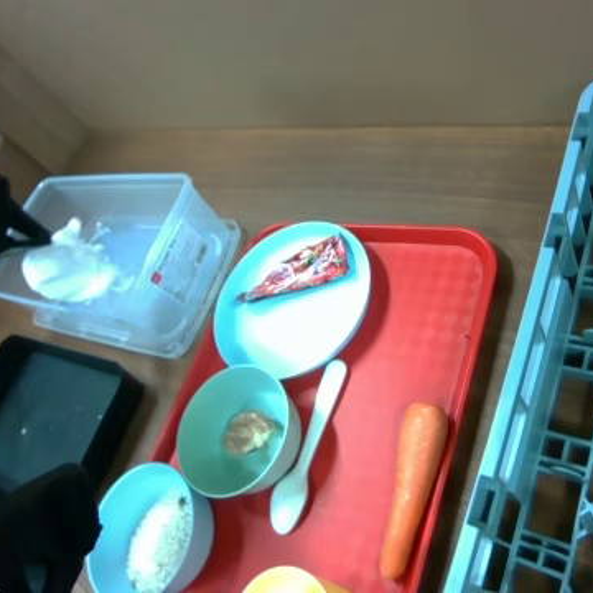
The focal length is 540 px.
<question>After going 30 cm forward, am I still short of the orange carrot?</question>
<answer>no</answer>
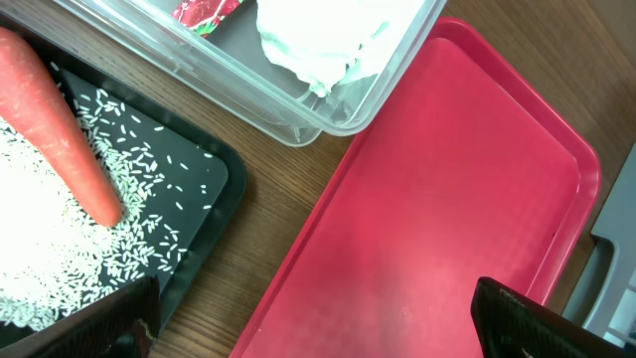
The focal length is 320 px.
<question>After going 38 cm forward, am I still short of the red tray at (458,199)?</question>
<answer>no</answer>
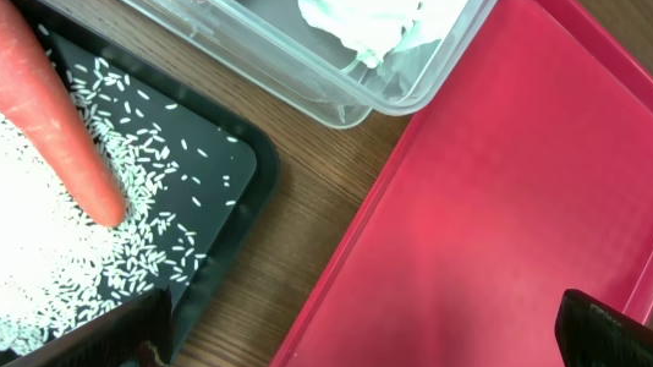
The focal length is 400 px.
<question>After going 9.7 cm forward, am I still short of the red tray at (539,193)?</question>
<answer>yes</answer>
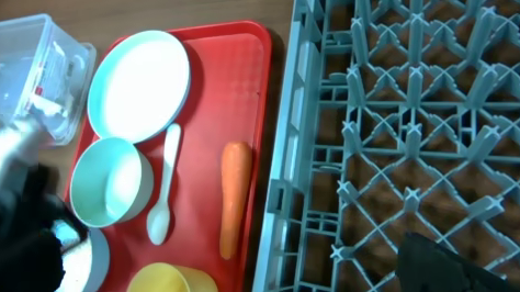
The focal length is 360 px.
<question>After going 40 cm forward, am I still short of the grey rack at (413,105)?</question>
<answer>no</answer>
